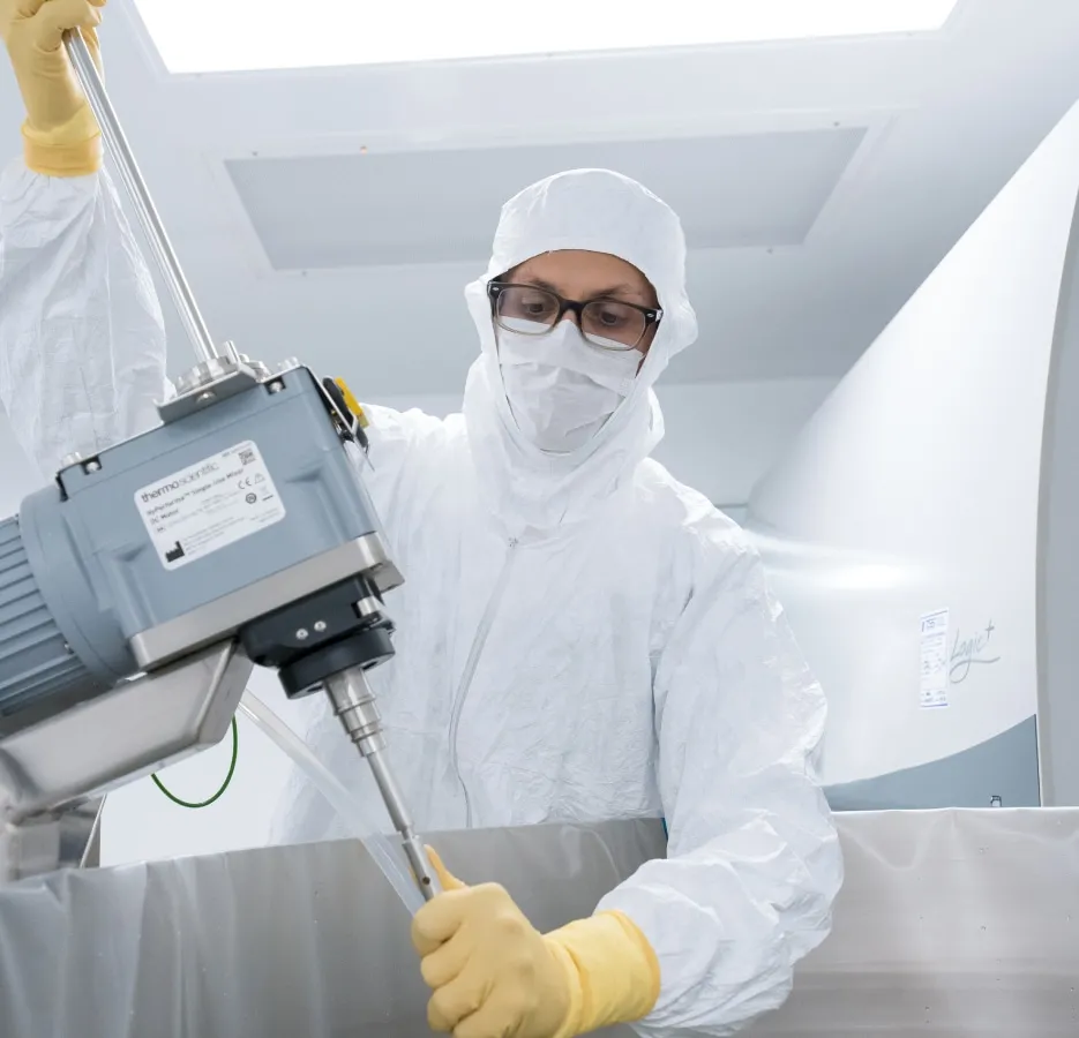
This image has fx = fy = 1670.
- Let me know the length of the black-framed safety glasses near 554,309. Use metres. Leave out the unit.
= 0.15
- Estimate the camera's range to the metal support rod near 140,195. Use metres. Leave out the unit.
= 1.09
